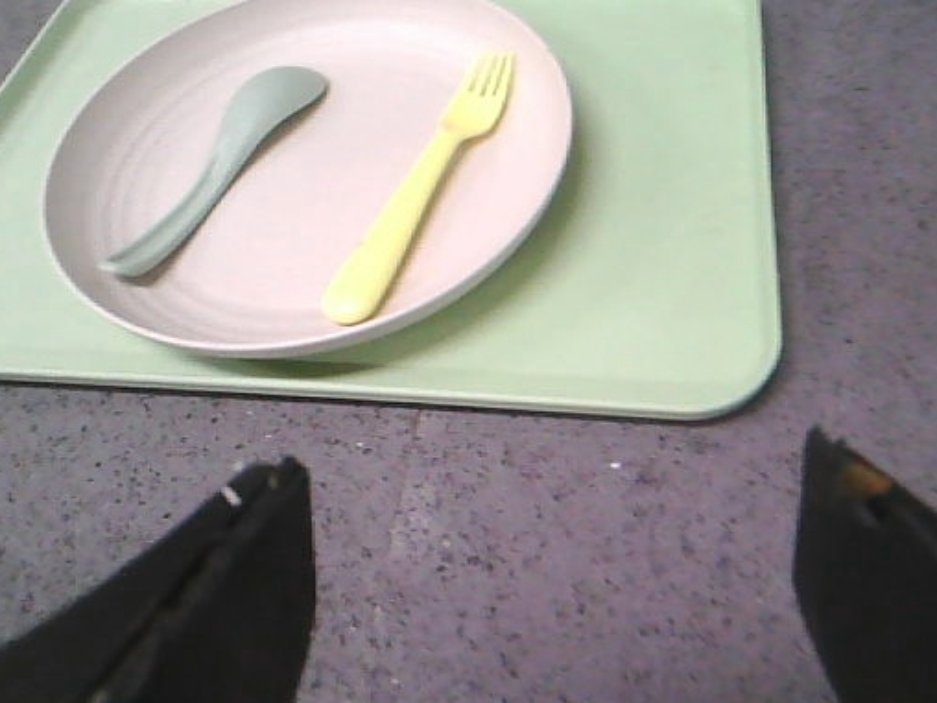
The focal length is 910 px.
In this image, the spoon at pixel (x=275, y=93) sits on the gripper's left.
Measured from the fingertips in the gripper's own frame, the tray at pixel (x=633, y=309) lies 0.035 m to the right, 0.064 m down and 0.224 m forward.
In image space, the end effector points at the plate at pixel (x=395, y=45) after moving up.
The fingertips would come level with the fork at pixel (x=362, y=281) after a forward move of 0.237 m.
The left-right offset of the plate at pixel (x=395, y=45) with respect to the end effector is 0.074 m to the left.
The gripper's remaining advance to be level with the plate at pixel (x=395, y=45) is 0.370 m.
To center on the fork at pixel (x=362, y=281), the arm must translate left.
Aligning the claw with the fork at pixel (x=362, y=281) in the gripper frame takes 0.071 m to the left and 0.058 m down.
